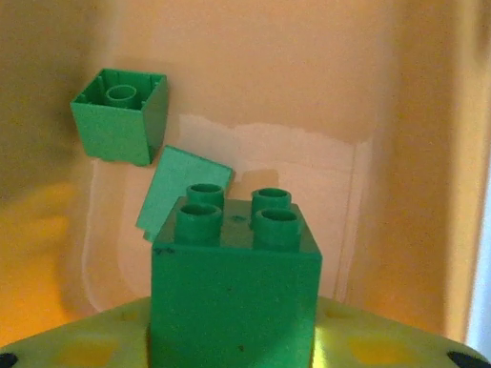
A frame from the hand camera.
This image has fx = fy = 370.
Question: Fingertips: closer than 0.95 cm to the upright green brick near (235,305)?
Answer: no

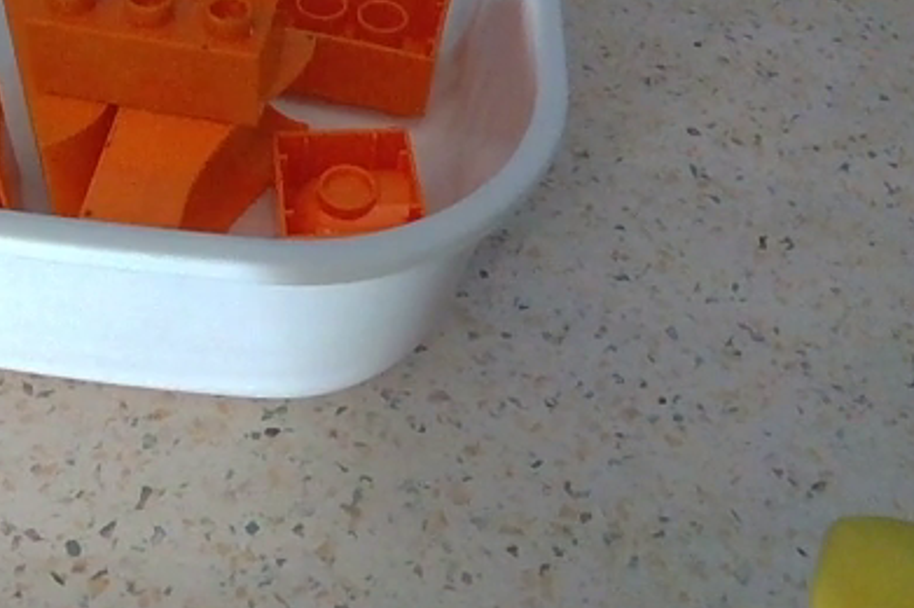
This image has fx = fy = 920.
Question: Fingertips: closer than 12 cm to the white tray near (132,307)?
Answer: yes

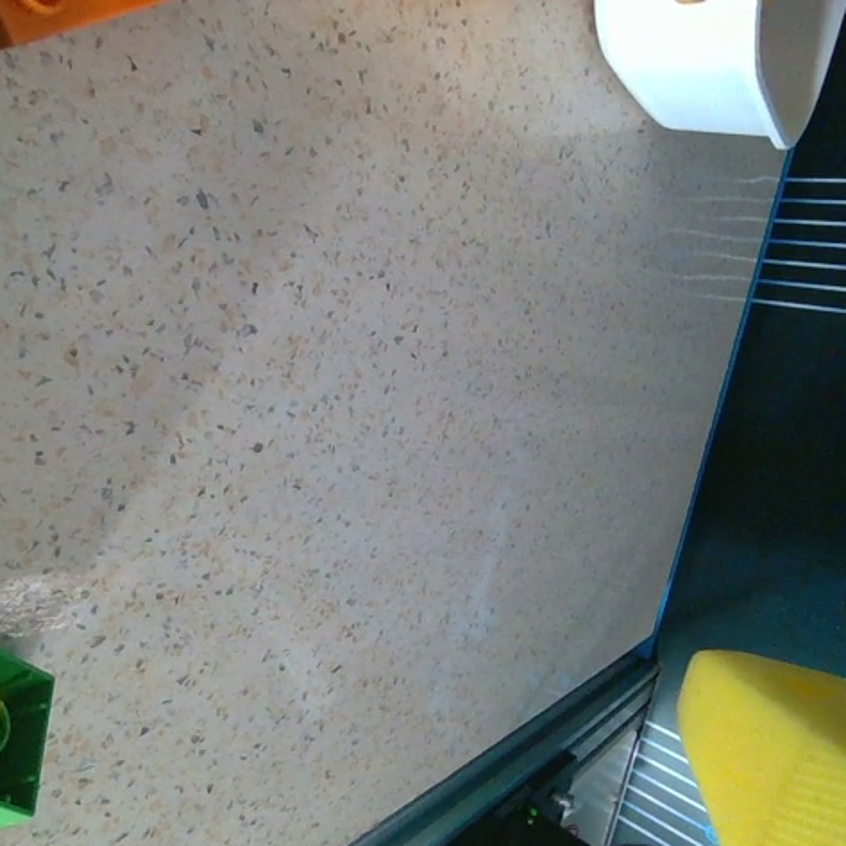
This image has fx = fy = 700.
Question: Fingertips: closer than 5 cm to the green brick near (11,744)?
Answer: no

